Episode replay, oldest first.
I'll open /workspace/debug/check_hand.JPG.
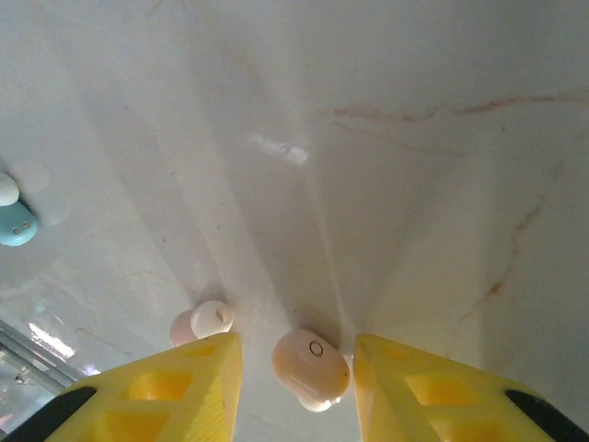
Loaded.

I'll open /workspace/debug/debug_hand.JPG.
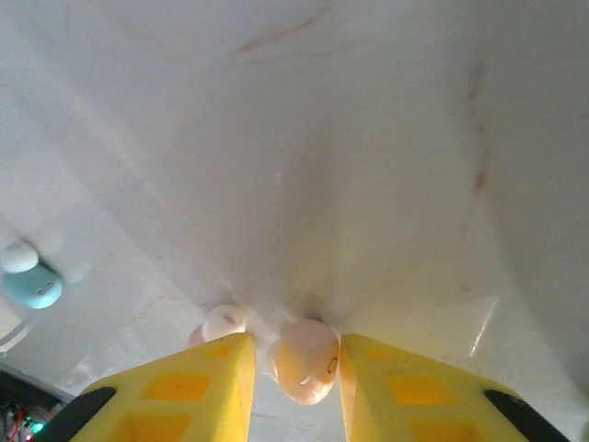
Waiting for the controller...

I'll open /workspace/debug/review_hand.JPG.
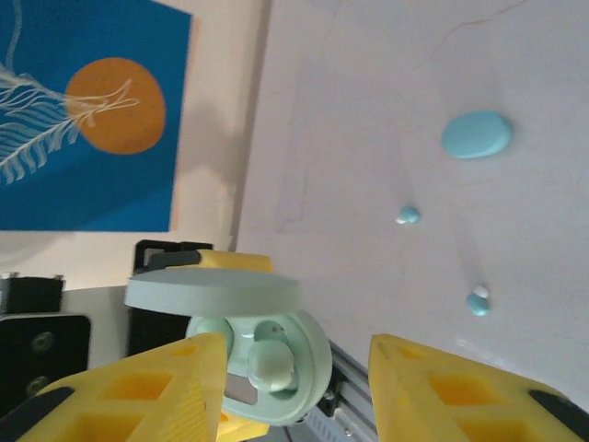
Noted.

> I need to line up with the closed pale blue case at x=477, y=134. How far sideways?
Approximately 6.5 inches right.
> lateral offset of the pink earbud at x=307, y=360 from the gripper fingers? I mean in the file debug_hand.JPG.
About 0.1 inches right.
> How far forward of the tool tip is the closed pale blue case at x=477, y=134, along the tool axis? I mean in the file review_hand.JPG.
10.3 inches.
